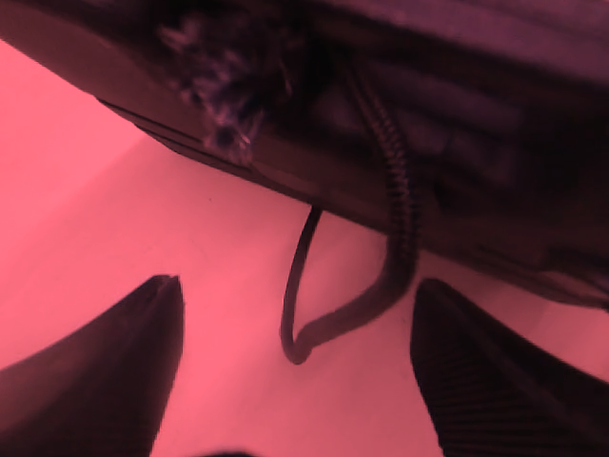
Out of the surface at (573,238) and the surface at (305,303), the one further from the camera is the surface at (305,303).
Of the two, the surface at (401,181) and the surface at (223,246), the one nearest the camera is the surface at (401,181).
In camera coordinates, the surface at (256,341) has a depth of 0.292 m.
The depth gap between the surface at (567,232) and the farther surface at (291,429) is 0.139 m.
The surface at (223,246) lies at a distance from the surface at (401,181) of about 0.198 m.
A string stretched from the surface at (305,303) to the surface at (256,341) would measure 0.038 m.
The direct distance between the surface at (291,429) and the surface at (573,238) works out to 0.203 m.
